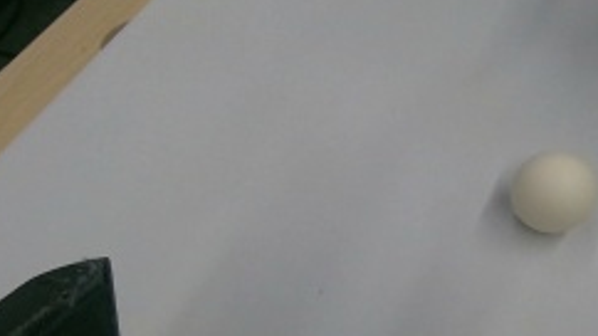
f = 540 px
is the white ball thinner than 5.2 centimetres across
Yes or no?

Yes

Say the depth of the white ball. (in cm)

25.1 centimetres

